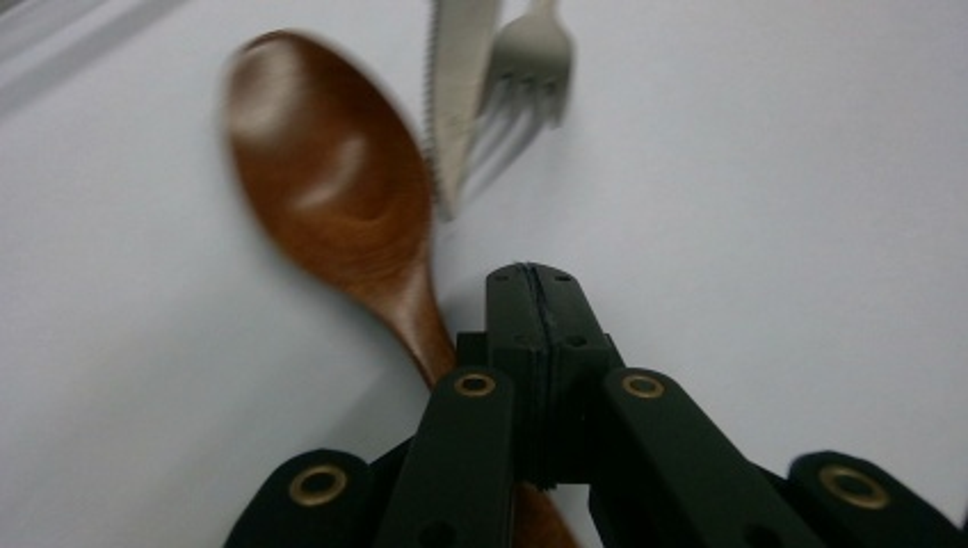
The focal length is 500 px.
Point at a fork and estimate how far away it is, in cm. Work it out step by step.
Location: (533, 53)
Endpoints: (494, 52), (572, 65)
Apparent span = √((572 − 494)² + (65 − 52)²) = 79 px
Physical span ≈ 2.2 cm
Distance from the camera = focal length × physical span / apparent span = 500 × 2.2 / 79 = 13.9 cm
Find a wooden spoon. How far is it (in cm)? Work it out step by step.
Location: (332, 167)
Endpoints: (285, 250), (420, 160)
Apparent span = √((420 − 285)² + (250 − 160)²) = 162 px
Physical span ≈ 3.2 cm
Distance from the camera = focal length × physical span / apparent span = 500 × 3.2 / 162 = 9.9 cm
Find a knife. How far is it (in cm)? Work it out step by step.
Location: (462, 76)
Endpoints: (429, 105), (479, 110)
Apparent span = √((479 − 429)² + (110 − 105)²) = 50 px
Physical span ≈ 1.3 cm
Distance from the camera = focal length × physical span / apparent span = 500 × 1.3 / 50 = 13.0 cm
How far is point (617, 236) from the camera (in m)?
0.121
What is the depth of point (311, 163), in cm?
9.9
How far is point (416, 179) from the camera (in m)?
0.099
